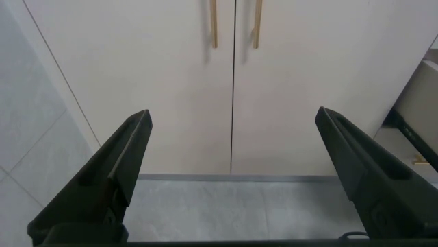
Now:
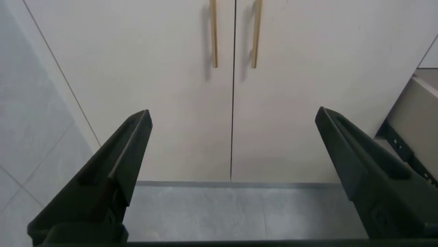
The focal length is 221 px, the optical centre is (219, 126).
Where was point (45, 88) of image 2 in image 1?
[35, 71]
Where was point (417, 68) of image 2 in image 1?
[429, 51]
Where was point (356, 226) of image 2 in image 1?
[360, 221]
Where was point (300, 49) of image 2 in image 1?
[304, 28]
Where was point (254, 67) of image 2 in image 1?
[256, 48]
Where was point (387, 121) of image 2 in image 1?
[394, 109]
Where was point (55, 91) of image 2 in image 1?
[45, 76]
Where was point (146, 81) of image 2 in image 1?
[142, 65]
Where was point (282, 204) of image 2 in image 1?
[284, 198]
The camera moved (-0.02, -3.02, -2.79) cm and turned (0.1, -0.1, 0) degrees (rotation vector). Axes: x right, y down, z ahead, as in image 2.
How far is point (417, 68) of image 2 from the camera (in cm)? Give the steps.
Match in image 1: (429, 51)
Lens distortion: too large to triangulate
Estimated depth ≈ 50.0 cm
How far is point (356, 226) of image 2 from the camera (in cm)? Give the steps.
Match in image 1: (360, 221)
Lens distortion: small
Without the rotation = (360, 221) rotated by (-0.1, 0.1, 0) degrees = (361, 222)
Disparity in x = 361 - 356 = 5 px, too small to triangulate
Estimated depth ≈ 79.1 cm
